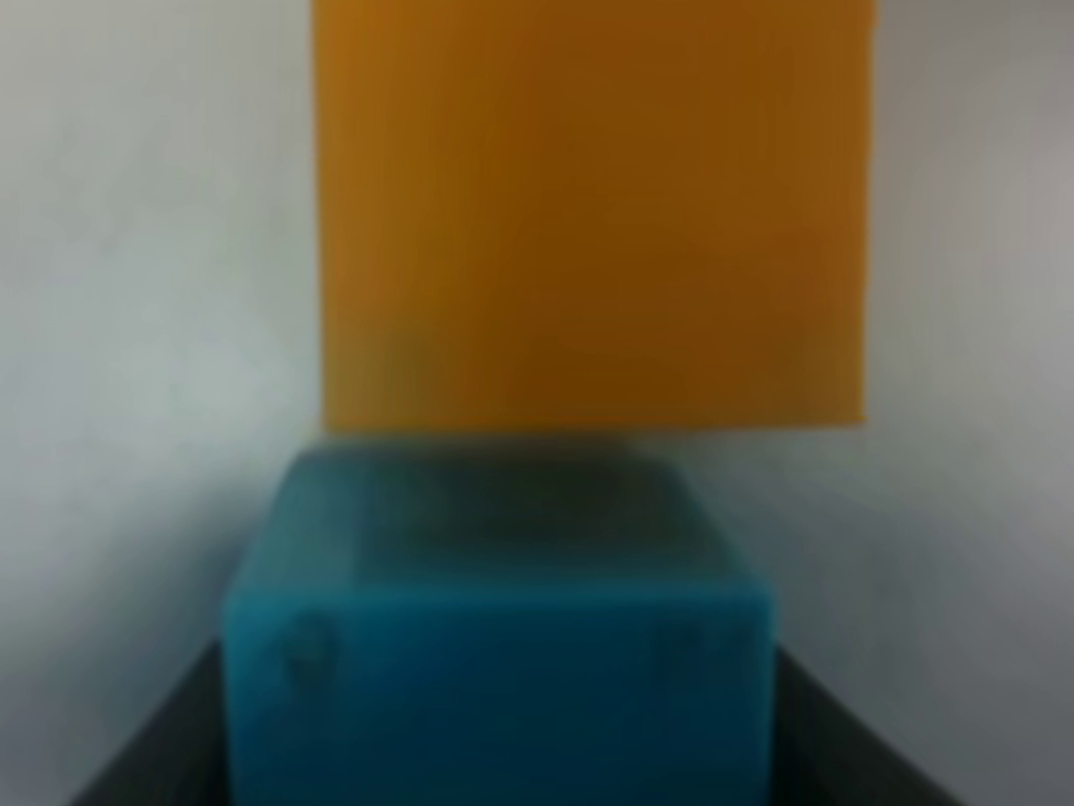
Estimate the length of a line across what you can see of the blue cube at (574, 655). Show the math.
Actual size ≈ 4.0 cm
Endpoints: (223, 655), (776, 655)
Apparent size = 776 − 223 = 553 px
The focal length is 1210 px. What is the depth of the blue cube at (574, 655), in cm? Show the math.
Distance from the camera = focal length × actual size ÷ apparent size = 1210 × 4.0 ÷ 553 = 8.8 cm
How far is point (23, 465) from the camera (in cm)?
12.8
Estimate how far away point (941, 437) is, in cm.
12.3
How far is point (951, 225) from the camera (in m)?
0.122
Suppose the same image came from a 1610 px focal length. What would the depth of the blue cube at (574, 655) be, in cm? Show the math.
Distance from the camera = focal length × actual size ÷ apparent size = 1610 × 4.0 ÷ 553 = 11.6 cm
